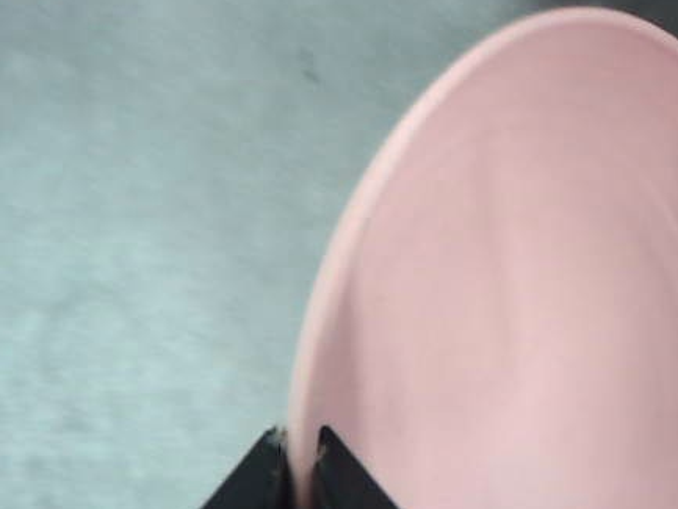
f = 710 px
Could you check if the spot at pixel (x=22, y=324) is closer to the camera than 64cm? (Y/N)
Y
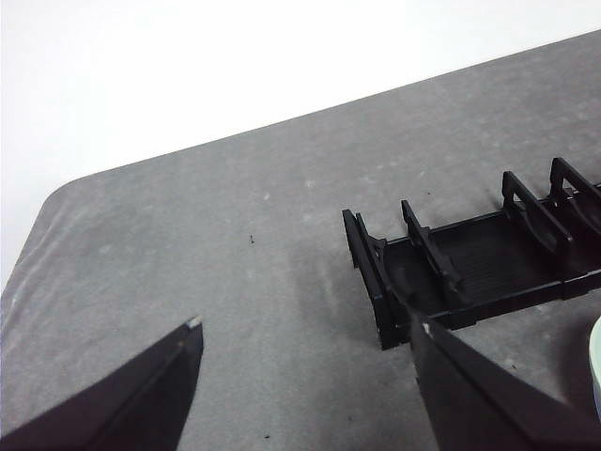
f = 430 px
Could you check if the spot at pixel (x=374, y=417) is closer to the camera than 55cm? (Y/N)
Y
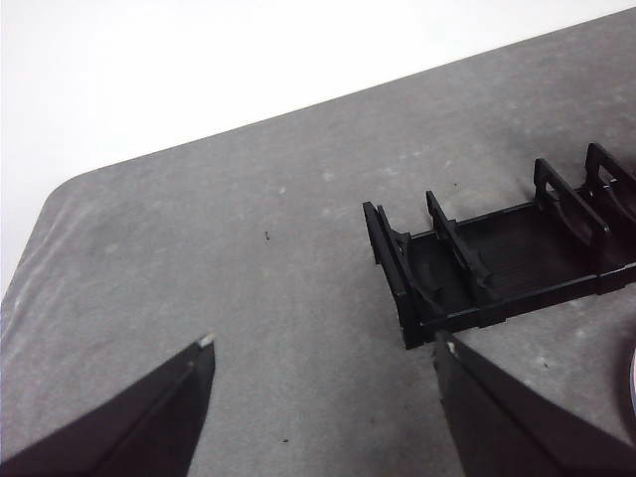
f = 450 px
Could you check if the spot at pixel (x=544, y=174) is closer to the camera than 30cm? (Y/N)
N
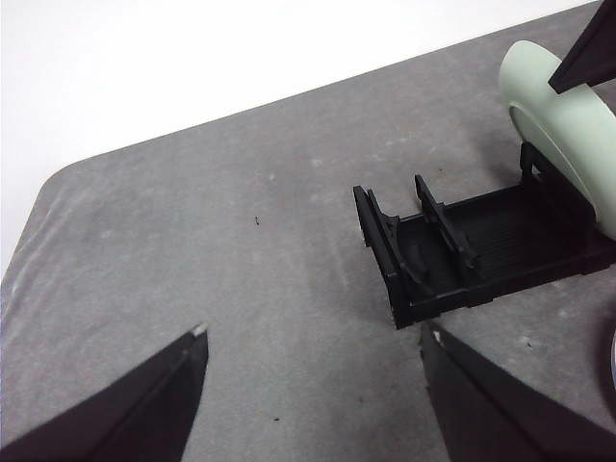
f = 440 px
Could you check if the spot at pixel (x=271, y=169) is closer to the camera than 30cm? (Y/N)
N
